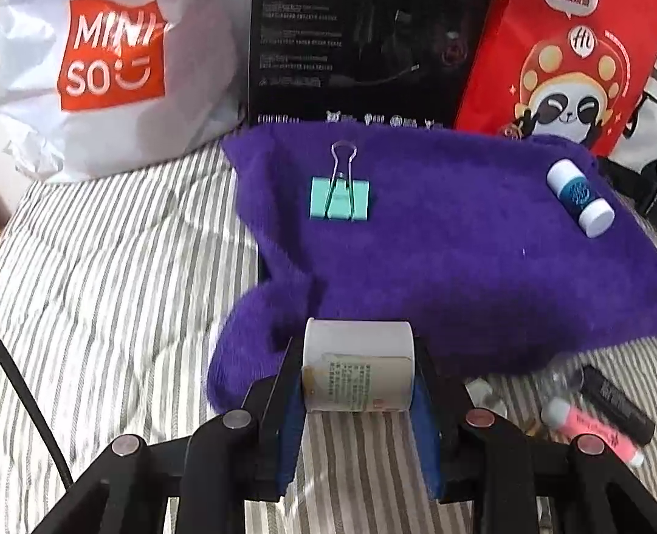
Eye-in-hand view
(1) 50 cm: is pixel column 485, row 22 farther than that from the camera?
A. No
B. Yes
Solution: A
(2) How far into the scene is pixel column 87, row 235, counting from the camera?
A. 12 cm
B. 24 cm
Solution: B
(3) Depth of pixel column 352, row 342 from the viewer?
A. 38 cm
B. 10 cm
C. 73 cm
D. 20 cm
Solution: B
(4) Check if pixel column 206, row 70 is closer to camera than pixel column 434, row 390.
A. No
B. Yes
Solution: A
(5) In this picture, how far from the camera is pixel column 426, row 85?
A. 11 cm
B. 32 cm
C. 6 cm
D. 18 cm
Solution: B
